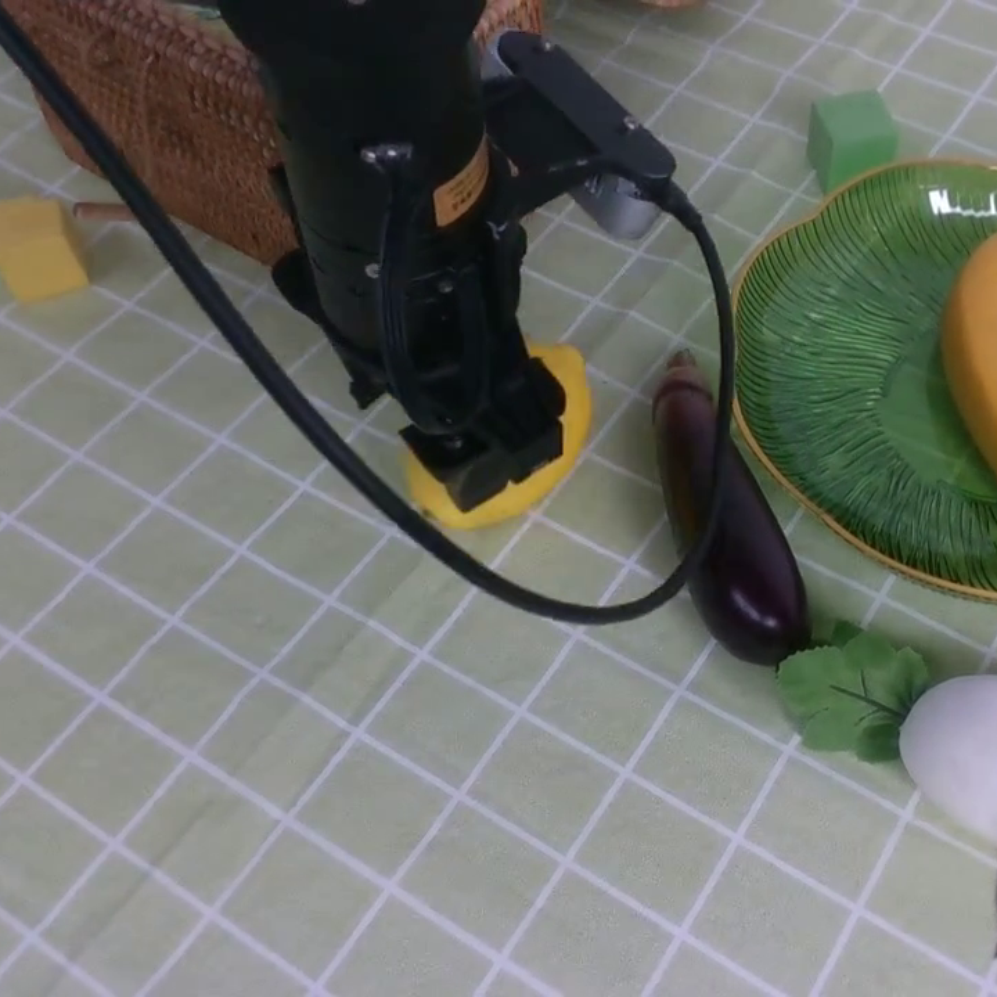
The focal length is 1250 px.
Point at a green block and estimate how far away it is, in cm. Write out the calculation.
Pixel: (853, 137)
Endpoints: (807, 154), (889, 113)
Apparent size = √((889 - 807)² + (154 - 113)²) = 92 px
Physical size ≈ 4.5 cm
Distance from the camera = focal length × physical size / apparent size = 1250 × 4.5 / 92 = 61.1 cm
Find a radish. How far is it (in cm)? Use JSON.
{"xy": [979, 735], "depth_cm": 42.5}
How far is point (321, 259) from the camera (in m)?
0.368
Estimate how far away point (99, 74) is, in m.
0.583
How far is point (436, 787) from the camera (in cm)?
46.8
